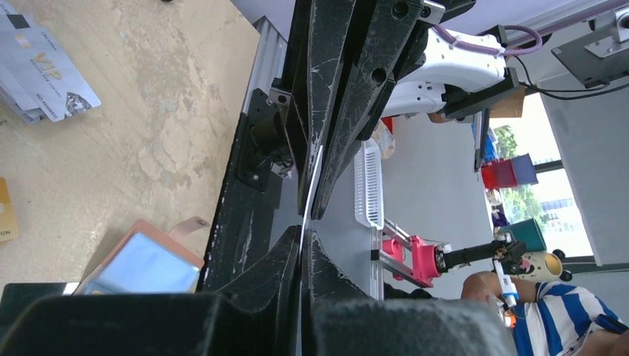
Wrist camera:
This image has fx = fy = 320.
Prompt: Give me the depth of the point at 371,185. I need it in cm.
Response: roughly 92.4 centimeters

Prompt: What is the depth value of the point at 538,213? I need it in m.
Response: roughly 2.561 meters

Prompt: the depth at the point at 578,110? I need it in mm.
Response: roughly 2567 millimeters

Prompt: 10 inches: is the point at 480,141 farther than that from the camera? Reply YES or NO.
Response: YES

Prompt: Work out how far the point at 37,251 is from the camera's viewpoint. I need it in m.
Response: roughly 0.298 meters

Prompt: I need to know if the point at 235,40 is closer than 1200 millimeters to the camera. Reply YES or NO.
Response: YES

